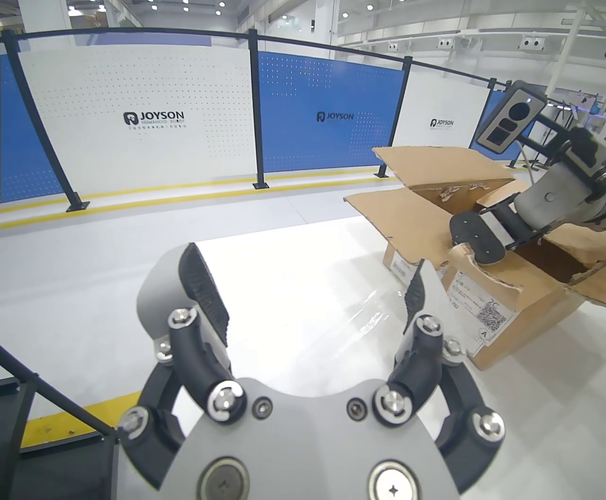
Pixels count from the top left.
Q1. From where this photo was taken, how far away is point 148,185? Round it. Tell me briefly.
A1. Close to 181 centimeters.

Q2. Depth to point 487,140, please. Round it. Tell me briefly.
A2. 24 centimeters, roughly.

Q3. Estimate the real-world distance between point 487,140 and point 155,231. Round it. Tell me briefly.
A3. roughly 181 centimeters

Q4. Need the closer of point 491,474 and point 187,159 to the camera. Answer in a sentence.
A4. It looks like point 491,474 is nearer.

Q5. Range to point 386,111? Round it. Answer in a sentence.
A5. The depth is 220 centimeters.

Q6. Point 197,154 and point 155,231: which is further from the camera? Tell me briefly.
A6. Point 197,154, I'd say.

